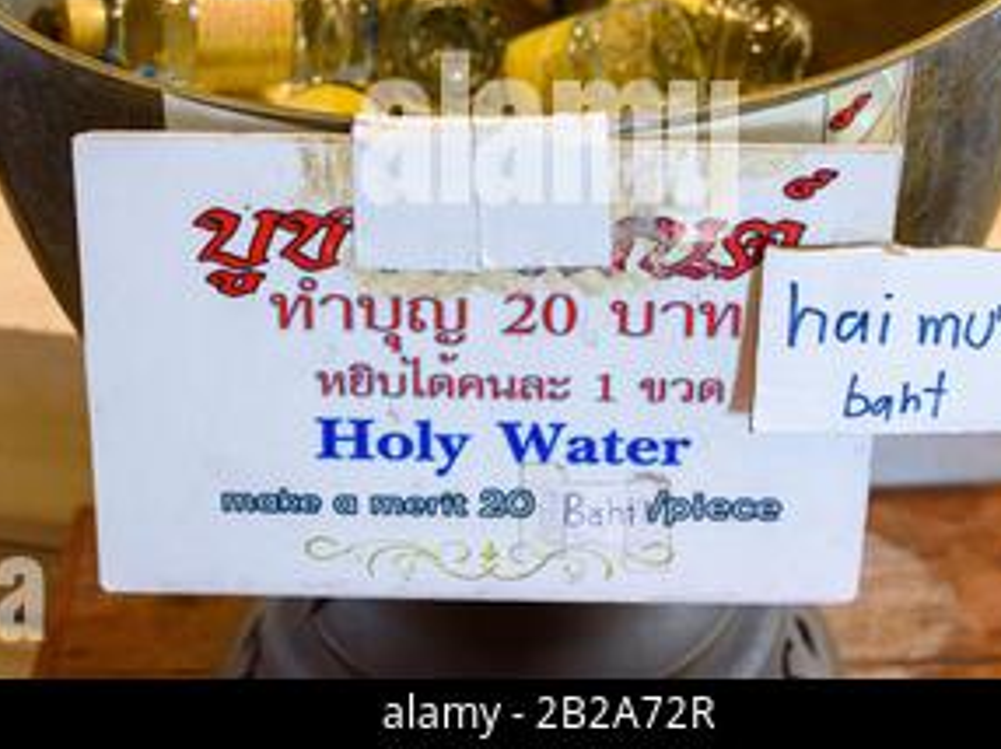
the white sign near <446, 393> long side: 0.30 metres
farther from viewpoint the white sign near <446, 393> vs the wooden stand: the wooden stand
